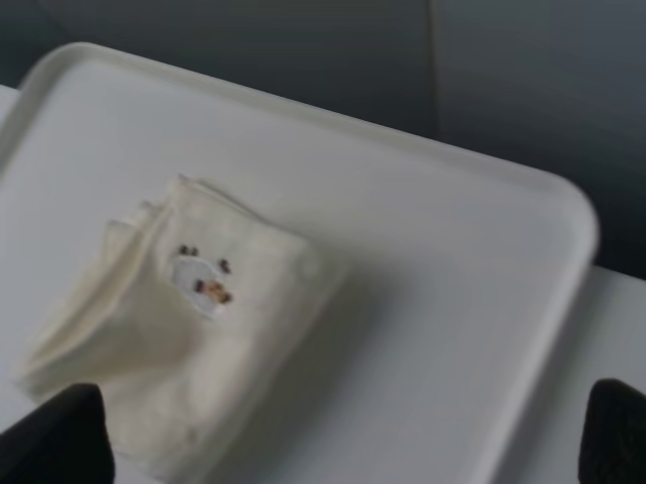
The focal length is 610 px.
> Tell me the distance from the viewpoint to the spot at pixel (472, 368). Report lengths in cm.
31.6
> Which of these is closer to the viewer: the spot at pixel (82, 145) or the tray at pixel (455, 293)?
tray at pixel (455, 293)
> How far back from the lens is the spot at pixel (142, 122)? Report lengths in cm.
40.0
